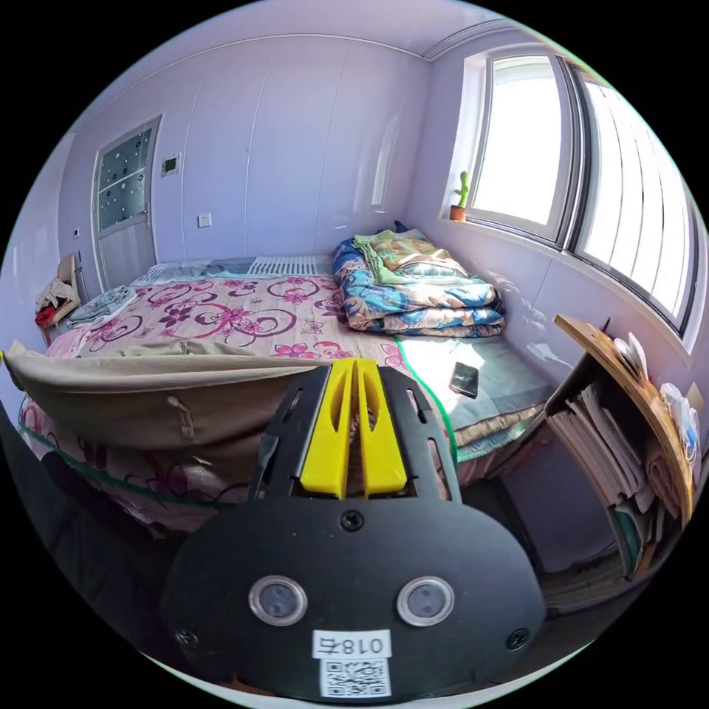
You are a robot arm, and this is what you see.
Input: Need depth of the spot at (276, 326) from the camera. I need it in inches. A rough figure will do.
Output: 26
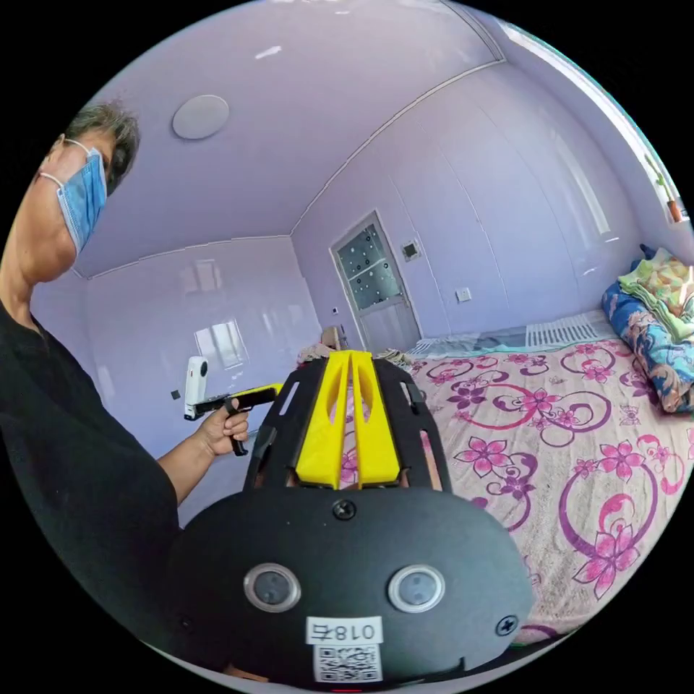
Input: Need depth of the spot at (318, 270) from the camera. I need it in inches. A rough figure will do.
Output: 110
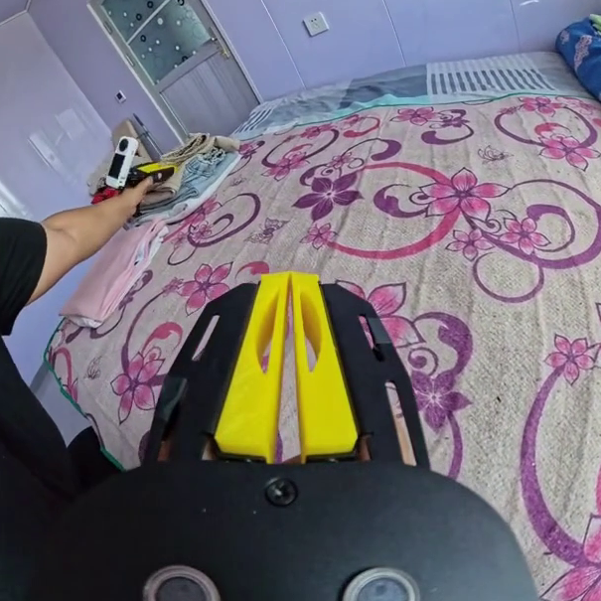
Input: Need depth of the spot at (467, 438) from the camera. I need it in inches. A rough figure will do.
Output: 9
